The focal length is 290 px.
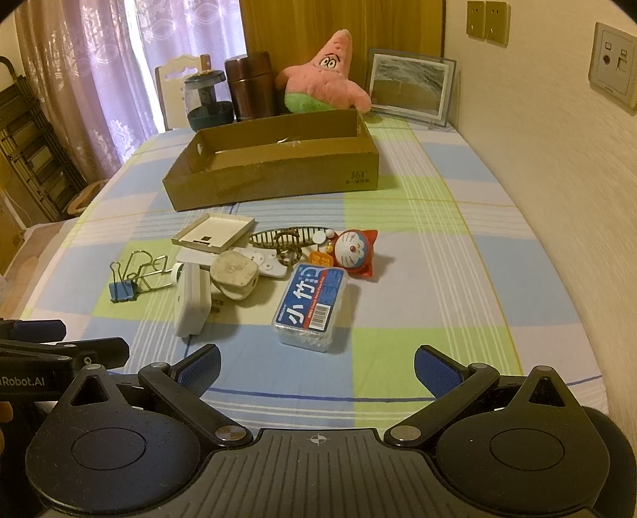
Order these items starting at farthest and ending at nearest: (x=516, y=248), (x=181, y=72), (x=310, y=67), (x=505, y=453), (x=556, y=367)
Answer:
(x=181, y=72) → (x=310, y=67) → (x=516, y=248) → (x=556, y=367) → (x=505, y=453)

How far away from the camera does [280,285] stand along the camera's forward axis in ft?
1.097

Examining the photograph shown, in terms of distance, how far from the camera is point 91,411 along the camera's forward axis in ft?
0.170

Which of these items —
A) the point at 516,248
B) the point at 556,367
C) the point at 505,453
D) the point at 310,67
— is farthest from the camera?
the point at 310,67

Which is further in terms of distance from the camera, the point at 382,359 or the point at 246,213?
the point at 246,213

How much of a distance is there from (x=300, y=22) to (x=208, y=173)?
1.603 feet

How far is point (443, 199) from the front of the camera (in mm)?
419

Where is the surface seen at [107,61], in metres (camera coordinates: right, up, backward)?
(-1.229, 1.252, -1.067)

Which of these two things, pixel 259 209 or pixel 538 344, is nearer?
pixel 538 344

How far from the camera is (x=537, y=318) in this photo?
0.272 m

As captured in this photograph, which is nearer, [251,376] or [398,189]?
[251,376]

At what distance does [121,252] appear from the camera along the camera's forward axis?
0.400 meters

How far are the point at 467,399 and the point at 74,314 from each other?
469mm

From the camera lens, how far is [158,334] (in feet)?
0.991

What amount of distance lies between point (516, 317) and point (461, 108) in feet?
1.732

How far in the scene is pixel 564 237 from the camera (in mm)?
291

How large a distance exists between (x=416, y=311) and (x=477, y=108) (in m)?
0.478

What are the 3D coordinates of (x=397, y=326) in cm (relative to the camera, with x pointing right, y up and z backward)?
(7.9, -5.1, -28.8)

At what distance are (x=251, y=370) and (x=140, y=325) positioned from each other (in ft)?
0.518

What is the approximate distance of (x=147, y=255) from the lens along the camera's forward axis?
0.391 meters

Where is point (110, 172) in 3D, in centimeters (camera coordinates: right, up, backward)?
(-149.4, 74.3, -167.8)

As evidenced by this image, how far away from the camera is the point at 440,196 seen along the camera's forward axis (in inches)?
16.76

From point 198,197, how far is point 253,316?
242 mm
